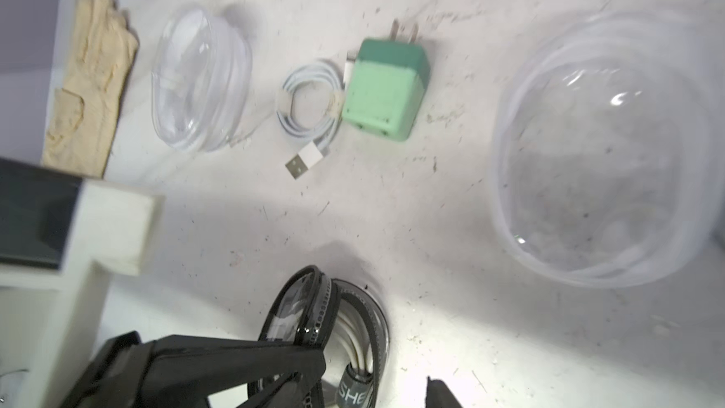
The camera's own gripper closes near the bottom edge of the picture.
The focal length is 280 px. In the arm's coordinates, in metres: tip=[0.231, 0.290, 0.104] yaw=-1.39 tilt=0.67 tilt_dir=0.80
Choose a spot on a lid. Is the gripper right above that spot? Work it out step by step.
Lid: pixel (297, 297)
Going straight down, the gripper lands at: (420, 335)
Error right in the picture ≈ -0.067 m
Error up in the picture ≈ 0.021 m
Picture right, in the arm's axes = (cos(yaw), sin(yaw)) = (cos(-1.39), sin(-1.39)) = (0.180, -0.984)
Picture up, in the arm's axes = (-sin(yaw), cos(yaw)) = (0.984, 0.180)
Move = error right * picture right + error up * picture up = -0.067 * (0.180, -0.984) + 0.021 * (0.984, 0.180) = (0.009, 0.070) m
Goal = tip + move = (0.231, 0.290) + (0.009, 0.070) = (0.240, 0.360) m
Length of the move = sqrt(0.009^2 + 0.070^2) = 0.071 m
Lined up (within 0.02 m)? 0.071 >= 0.02, so no
